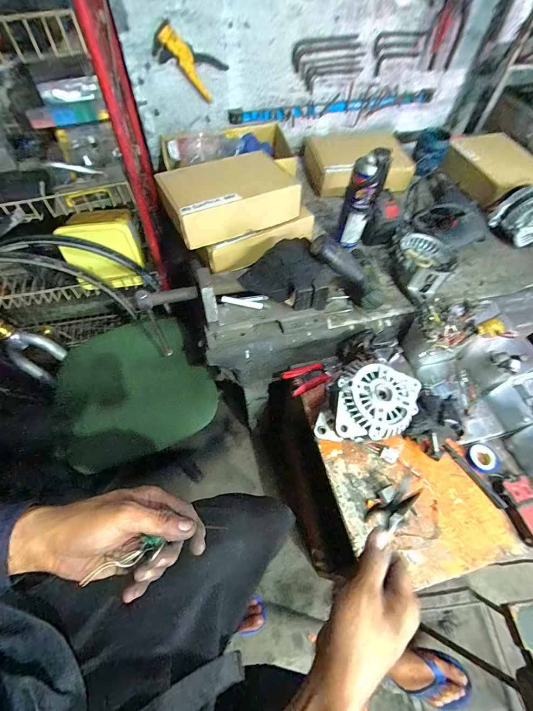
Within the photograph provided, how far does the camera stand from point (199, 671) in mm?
383

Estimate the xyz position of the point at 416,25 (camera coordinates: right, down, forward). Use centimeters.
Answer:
(40.1, -88.6, 84.5)

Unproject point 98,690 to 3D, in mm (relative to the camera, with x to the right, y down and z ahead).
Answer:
(-165, 328, 309)

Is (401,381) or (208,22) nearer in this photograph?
(401,381)

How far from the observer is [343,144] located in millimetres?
1065

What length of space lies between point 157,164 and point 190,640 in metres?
1.12

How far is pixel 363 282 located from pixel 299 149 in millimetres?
633

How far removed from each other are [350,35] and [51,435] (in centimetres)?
133.9

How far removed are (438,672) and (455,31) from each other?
64.86 inches

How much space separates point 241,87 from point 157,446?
0.98m

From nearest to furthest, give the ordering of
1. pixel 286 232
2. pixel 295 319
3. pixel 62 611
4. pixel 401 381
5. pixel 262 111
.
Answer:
pixel 62 611 < pixel 401 381 < pixel 295 319 < pixel 286 232 < pixel 262 111

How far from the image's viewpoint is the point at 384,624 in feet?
0.88

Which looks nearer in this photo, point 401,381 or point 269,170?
point 401,381

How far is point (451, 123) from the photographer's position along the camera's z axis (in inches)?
44.98

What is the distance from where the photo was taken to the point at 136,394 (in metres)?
0.89

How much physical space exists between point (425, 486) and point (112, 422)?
2.494 ft

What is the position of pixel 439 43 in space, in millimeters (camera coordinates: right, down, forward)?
(484, -874, 883)

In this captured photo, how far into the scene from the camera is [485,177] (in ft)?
3.07

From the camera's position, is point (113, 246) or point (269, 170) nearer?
point (269, 170)

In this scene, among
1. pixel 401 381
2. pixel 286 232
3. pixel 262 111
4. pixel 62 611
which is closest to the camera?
pixel 62 611

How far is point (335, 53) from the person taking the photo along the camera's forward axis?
849 millimetres

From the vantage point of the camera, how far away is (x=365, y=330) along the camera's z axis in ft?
2.29

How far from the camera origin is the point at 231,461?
1.09 meters
